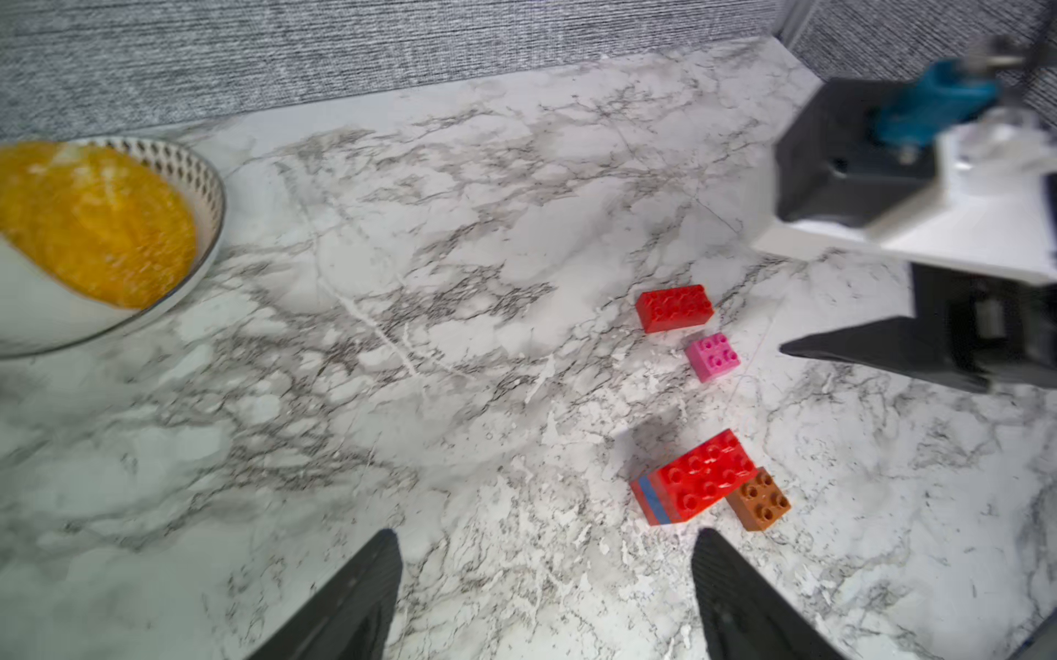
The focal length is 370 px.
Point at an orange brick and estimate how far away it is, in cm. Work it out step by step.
Position in the image: (757, 500)
Endpoints: (739, 518), (777, 487)
Size in the image = sqrt((777 - 739)**2 + (518 - 487)**2) = 49 px
Actual size ~ 3.5 cm
Distance from the camera = focal length * actual size / size in the image = 370 * 3.5 / 49 = 26.4 cm
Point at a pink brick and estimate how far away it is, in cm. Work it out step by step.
Position in the image: (713, 358)
Endpoints: (692, 365), (732, 348)
Size in the image = sqrt((732 - 692)**2 + (365 - 348)**2) = 43 px
Actual size ~ 3.6 cm
Distance from the camera = focal length * actual size / size in the image = 370 * 3.6 / 43 = 31.0 cm
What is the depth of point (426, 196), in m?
0.37
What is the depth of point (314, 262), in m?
0.33
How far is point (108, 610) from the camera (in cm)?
21.5
